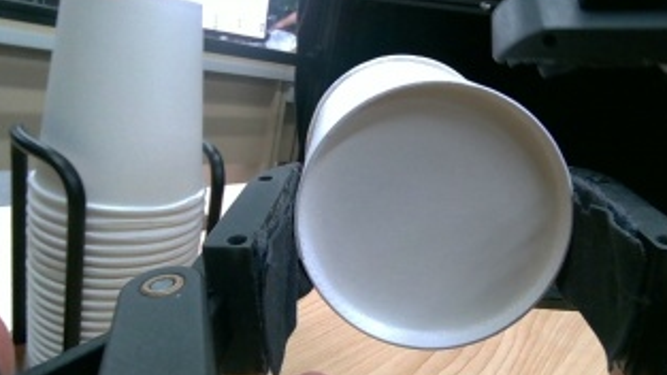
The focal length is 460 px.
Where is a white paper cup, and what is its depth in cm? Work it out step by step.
Location: (435, 205)
Edges: (297, 215), (570, 215)
Span in pixels = 570 - 297 = 273 px
Physical span ≈ 5.6 cm
Distance = focal length · physical span / span in pixels = 460 · 5.6 / 273 = 9.4 cm
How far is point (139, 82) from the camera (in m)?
0.187
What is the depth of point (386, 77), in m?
0.097
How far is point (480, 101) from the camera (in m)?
0.090
